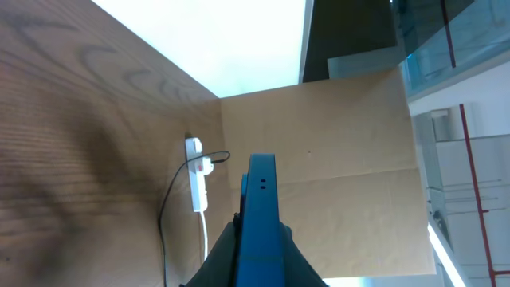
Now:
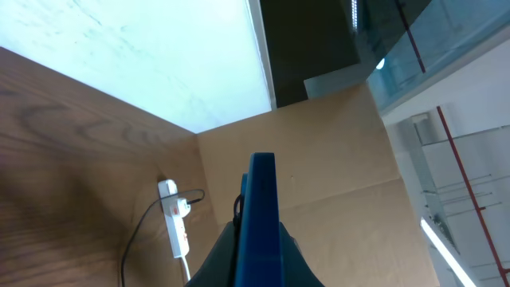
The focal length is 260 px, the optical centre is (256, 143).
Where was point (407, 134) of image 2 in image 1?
[423, 128]
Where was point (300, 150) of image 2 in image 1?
[321, 127]
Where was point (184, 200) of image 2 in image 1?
[208, 159]
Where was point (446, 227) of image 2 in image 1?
[445, 224]
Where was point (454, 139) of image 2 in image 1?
[471, 139]
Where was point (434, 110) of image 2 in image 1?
[456, 107]
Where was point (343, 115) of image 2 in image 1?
[370, 98]
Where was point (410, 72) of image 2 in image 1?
[439, 64]
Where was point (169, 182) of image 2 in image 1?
[196, 140]
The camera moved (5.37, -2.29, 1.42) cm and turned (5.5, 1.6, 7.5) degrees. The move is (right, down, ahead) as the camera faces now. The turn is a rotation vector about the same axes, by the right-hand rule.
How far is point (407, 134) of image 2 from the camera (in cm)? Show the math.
In image 1: (423, 128)
Lens distortion: small
With the camera's turn undone = (423, 128) rotated by (-5.5, -1.6, -7.5) degrees = (410, 132)
Disparity in x = 410 - 407 = 3 px, too small to triangulate
Depth ≈ 320.2 cm
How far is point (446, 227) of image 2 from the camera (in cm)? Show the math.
In image 1: (445, 224)
Lens distortion: small
With the camera's turn undone = (445, 224) rotated by (-5.5, -1.6, -7.5) degrees = (450, 225)
Disparity in x = 450 - 446 = 4 px, too small to triangulate
Depth ≈ 271.5 cm
